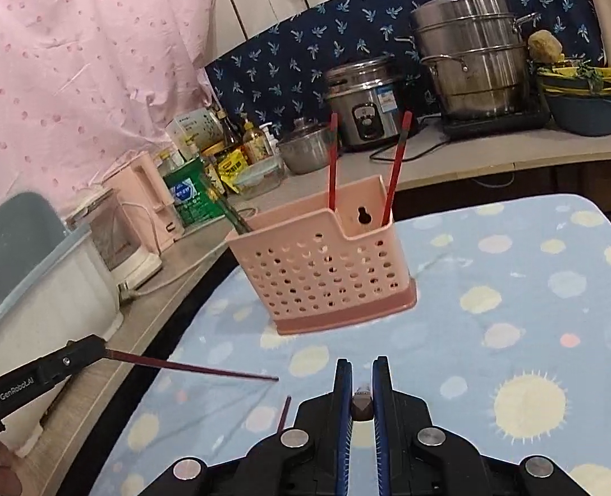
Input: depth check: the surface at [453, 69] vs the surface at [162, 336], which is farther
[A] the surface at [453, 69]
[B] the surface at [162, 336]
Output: A
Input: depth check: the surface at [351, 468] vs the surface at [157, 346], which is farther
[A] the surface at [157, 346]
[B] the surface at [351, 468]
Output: A
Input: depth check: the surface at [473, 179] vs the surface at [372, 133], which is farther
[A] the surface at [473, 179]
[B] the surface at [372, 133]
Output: B
